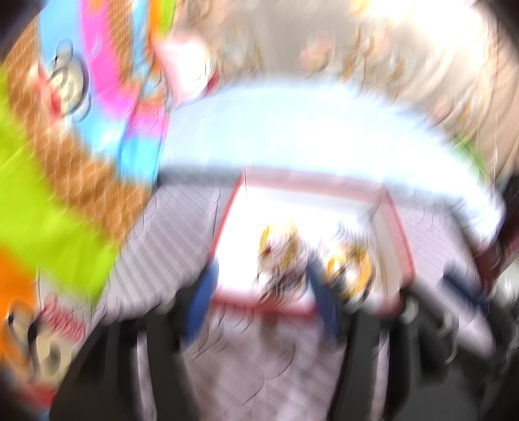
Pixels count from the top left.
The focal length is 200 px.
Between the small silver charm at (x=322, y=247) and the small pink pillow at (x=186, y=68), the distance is 83.2cm.
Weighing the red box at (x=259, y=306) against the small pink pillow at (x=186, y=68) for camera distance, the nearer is the red box.
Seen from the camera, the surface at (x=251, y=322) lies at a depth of 20.3cm.
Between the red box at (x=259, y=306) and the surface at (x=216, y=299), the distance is 4.4cm.
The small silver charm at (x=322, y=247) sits 27.7cm from the camera.
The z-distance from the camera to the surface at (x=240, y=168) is 36.0cm.
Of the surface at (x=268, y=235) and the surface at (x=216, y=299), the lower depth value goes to the surface at (x=216, y=299).
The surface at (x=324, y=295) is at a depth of 8.0cm.
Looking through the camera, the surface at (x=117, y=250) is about 29.3cm away.
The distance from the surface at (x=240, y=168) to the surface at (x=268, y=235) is 14.2cm.
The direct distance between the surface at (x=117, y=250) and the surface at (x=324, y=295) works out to 36.1cm.
